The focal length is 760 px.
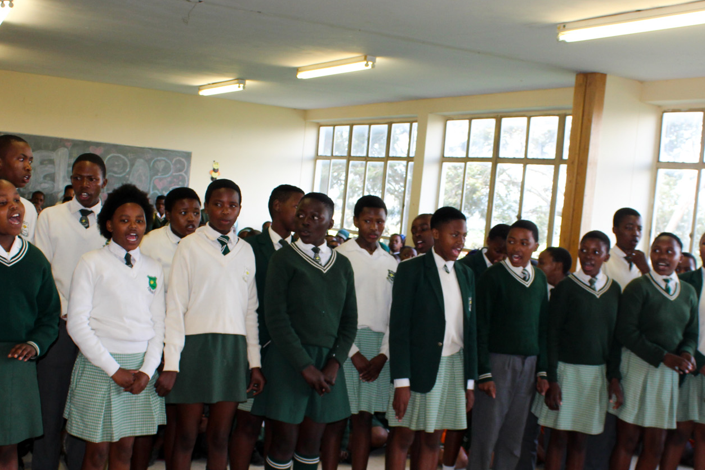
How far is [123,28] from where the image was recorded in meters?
8.54

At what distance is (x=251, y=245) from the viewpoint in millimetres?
4004

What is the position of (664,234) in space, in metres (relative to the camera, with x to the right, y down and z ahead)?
(1.94, -0.01, 4.65)

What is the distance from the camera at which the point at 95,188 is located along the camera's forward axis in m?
3.98

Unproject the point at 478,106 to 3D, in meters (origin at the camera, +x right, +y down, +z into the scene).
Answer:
(1.82, -1.85, 10.98)

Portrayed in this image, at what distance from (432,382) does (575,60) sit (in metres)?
4.92

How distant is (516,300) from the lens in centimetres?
413

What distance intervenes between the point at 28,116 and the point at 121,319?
37.1 feet

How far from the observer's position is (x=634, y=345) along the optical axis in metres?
4.33

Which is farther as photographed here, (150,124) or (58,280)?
(150,124)

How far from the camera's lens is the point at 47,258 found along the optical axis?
3.78 m

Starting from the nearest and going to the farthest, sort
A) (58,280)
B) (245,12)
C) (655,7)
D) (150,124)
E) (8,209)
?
1. (8,209)
2. (58,280)
3. (655,7)
4. (245,12)
5. (150,124)

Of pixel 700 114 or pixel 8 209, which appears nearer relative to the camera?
pixel 8 209

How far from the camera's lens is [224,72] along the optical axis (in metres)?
11.3

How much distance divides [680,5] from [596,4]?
0.59 metres

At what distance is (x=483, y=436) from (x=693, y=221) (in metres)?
5.14

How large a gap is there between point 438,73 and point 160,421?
22.8ft

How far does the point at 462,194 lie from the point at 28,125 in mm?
7532

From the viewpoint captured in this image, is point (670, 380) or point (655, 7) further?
point (655, 7)

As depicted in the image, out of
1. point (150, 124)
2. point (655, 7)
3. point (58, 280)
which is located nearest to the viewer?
point (58, 280)

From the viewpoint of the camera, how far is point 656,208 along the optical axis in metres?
8.58

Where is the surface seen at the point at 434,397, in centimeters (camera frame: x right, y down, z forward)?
(43, 85, 395)

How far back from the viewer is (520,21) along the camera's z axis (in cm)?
638
